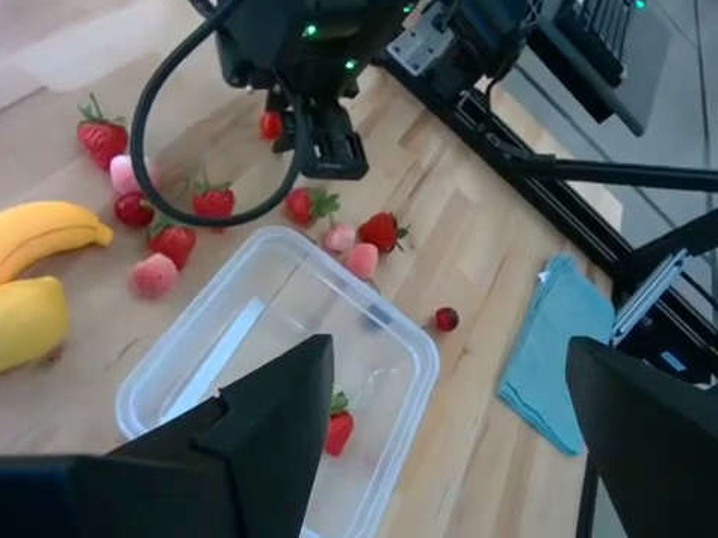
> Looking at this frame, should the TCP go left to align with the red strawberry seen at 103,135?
yes
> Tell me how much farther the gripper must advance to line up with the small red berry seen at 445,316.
roughly 33.1 centimeters
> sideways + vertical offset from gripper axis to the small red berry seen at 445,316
2.4 centimeters right, 14.7 centimeters down
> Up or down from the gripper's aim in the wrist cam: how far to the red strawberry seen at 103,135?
2.8 centimeters up
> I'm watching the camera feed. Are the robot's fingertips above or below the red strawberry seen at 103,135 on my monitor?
below
